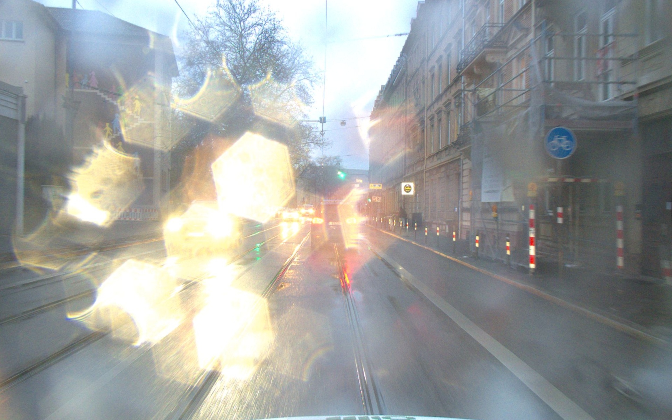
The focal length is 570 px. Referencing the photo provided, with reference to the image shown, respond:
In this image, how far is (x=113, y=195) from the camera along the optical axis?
44.2 m

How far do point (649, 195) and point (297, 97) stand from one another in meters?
18.2

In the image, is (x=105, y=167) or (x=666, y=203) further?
(x=105, y=167)

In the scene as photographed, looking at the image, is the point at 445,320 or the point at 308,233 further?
the point at 308,233

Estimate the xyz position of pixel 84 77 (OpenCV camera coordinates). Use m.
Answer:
(-19.89, -9.54, 43.69)

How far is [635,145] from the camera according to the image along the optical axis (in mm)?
13188

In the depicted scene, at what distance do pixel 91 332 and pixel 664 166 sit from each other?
12086 millimetres

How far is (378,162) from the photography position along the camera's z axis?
61.7 m

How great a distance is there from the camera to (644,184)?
13.1m

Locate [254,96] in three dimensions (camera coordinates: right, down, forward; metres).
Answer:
(-6.38, -7.73, 41.49)

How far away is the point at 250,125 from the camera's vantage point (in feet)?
148

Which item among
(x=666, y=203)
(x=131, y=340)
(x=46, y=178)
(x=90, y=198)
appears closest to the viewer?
(x=131, y=340)

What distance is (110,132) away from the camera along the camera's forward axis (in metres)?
44.1

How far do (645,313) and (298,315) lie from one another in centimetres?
903

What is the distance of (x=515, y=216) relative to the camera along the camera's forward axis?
13308mm

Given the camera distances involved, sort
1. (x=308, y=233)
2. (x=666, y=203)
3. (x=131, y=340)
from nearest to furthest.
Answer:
(x=131, y=340) < (x=666, y=203) < (x=308, y=233)

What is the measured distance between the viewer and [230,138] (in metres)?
44.1

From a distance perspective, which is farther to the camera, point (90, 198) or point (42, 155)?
point (90, 198)

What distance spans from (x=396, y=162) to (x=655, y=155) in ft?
161

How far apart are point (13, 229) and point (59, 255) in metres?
8.94

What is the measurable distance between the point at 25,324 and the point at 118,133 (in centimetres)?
4024

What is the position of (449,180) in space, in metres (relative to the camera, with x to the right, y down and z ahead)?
(6.48, -1.47, 33.94)

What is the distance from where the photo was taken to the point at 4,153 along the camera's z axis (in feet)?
74.2
